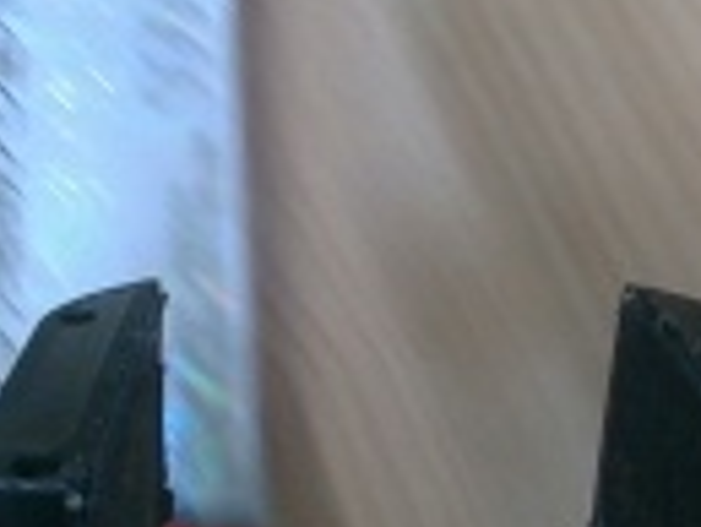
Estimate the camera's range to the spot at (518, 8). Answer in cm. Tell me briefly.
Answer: The spot at (518, 8) sits 18.2 centimetres from the camera.
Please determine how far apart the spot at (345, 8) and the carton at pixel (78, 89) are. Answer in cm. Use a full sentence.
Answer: The actual distance between the spot at (345, 8) and the carton at pixel (78, 89) is close to 4.9 centimetres.
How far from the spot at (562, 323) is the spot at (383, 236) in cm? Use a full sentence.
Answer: Between the spot at (383, 236) and the spot at (562, 323), the distance is 2.7 centimetres.
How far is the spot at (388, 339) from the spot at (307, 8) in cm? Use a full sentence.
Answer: The 3D distance between the spot at (388, 339) and the spot at (307, 8) comes to 5.2 centimetres.
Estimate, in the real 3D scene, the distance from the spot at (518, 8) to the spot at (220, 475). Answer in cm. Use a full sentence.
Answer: Taking depth into account, the spot at (518, 8) and the spot at (220, 475) are 8.9 centimetres apart.
